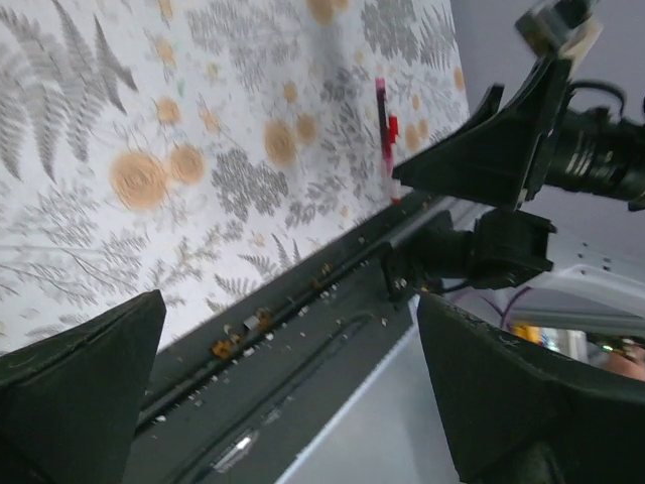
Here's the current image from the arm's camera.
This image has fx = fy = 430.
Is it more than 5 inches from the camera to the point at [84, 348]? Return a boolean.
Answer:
False
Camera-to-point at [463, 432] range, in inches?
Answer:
Close to 4.3 inches.
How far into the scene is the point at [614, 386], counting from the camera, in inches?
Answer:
Around 2.8 inches.
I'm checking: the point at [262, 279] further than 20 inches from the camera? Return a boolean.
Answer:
False
